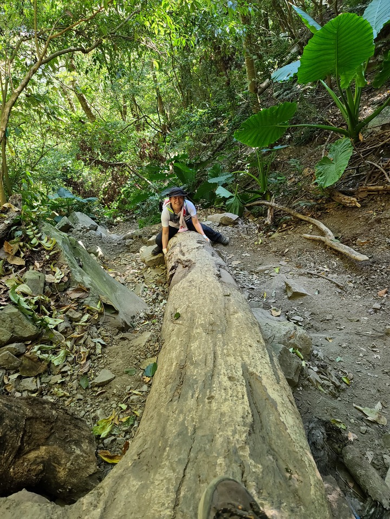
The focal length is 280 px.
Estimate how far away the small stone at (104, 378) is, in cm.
197.7
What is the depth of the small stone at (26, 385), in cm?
183.9
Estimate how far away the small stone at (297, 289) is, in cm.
311.5
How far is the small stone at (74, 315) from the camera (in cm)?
240.0
